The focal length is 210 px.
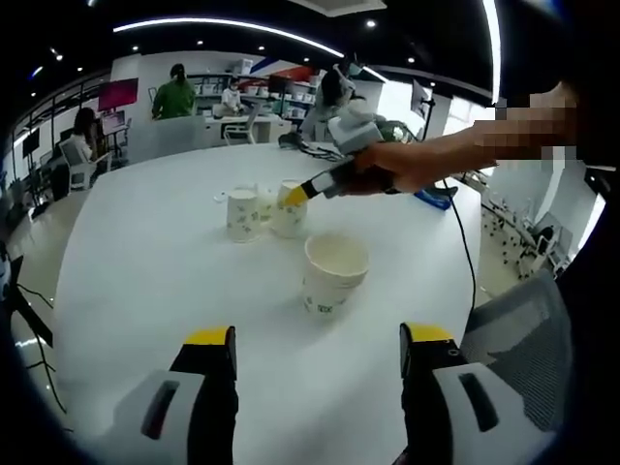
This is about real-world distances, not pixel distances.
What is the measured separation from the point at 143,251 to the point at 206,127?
2.58 metres

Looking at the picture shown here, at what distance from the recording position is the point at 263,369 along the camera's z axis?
186 millimetres

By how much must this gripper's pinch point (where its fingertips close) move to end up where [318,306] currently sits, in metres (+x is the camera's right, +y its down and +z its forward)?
(0.007, 0.038, 0.111)

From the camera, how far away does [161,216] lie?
1.232ft

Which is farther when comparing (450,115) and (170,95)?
(450,115)

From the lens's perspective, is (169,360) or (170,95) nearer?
(169,360)

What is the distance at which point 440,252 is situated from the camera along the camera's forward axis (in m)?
0.45

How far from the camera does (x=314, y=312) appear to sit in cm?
25.0

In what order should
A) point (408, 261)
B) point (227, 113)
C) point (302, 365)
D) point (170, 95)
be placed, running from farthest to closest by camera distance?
point (227, 113)
point (170, 95)
point (408, 261)
point (302, 365)

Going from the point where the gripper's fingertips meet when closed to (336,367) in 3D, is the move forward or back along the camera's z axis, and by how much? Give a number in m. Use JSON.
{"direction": "forward", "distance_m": 0.078}

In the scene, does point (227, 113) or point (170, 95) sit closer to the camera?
point (170, 95)

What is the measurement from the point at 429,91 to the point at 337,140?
240.10 inches

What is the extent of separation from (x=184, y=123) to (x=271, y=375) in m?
1.11

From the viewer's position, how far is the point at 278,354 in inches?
8.15

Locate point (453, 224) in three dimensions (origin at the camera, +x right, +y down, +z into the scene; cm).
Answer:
(50.7, -3.0, 62.6)

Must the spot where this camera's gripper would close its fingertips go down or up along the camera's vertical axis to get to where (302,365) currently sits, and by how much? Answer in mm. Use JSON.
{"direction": "down", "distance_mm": 102}

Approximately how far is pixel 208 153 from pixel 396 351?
101.3cm

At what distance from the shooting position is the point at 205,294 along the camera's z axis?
25.3cm

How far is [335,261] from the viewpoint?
23.2 centimetres

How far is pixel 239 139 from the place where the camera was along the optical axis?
7.730ft

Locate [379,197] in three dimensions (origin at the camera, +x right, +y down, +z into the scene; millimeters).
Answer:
(222, -121, 677)

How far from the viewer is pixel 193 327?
205 millimetres

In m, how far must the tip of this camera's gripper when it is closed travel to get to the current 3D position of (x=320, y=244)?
0.12

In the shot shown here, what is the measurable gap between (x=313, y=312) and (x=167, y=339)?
0.20 m

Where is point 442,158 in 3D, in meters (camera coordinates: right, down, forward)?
(0.164, -0.095, 0.215)

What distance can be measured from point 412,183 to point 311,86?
6.27 m

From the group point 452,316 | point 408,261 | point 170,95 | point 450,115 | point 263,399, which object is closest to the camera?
point 263,399
